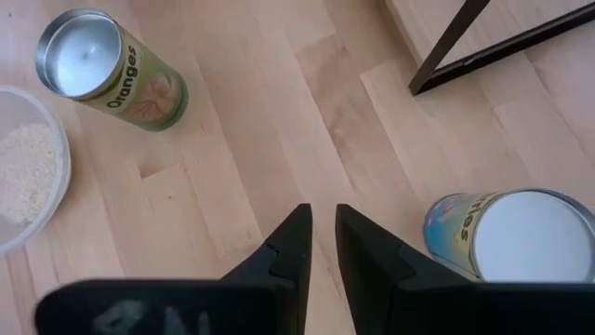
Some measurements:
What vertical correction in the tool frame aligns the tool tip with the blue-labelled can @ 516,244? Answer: Nudge it 4.0 centimetres down.
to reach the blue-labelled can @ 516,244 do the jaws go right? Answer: yes
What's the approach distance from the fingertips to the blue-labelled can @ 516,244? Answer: Still 4.1 centimetres.
